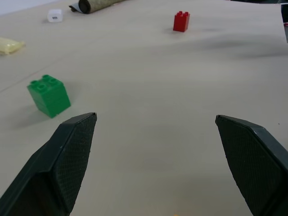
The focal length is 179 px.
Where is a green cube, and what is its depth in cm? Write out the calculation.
Location: (48, 95)
Edge pixels: (41, 78), (59, 113)
Size in pixels = √((59 − 41)² + (113 − 78)²) = 39 px
True size ≈ 4.9 cm
Depth = focal length × true size ÷ size in pixels = 179 × 4.9 ÷ 39 = 22.5 cm
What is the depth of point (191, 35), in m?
0.418
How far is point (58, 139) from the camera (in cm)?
6.6
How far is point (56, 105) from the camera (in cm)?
22.0
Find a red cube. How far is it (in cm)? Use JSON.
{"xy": [181, 20], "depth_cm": 42.9}
